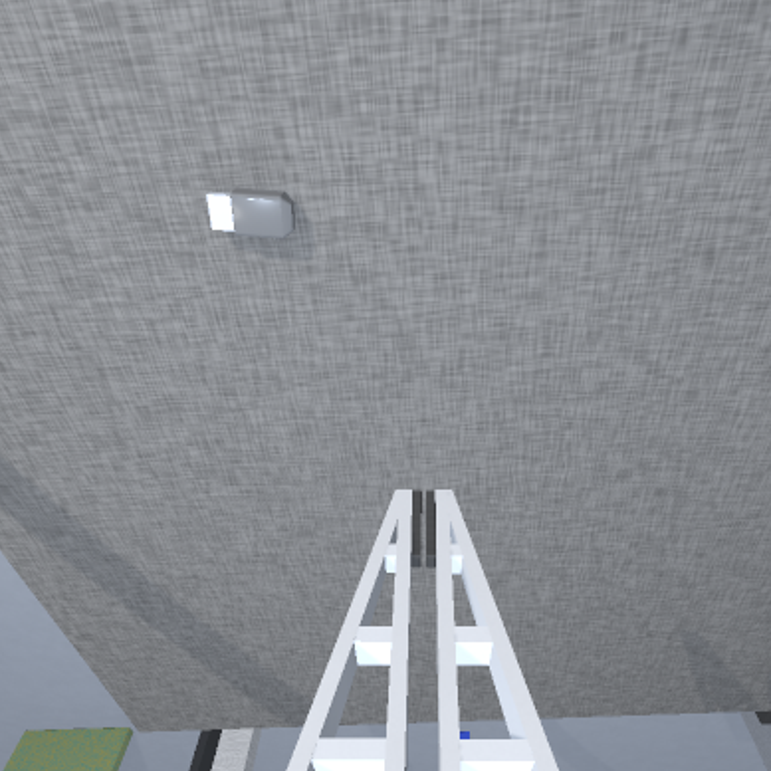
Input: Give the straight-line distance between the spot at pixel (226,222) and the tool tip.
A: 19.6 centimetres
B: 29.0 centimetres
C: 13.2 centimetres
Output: B
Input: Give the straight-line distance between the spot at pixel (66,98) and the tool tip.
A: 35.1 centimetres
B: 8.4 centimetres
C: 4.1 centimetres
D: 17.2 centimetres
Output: A
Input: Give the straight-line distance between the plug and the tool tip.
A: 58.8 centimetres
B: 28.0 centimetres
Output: B
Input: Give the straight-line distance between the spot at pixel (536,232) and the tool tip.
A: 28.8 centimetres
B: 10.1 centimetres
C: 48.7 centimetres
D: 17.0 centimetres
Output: A
